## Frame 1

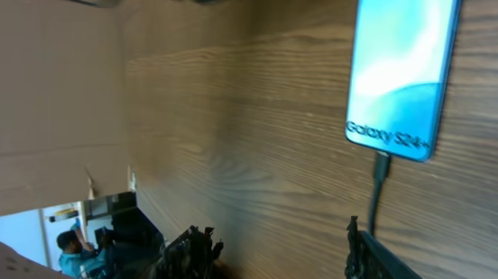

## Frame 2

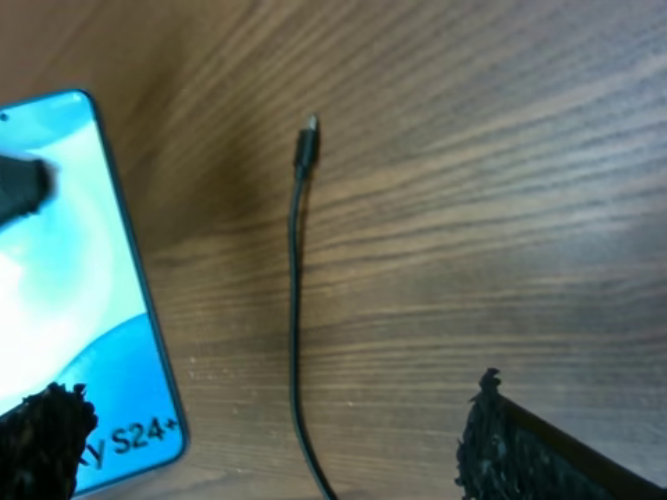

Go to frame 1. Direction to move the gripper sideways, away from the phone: left.
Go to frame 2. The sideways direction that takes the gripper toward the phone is left.
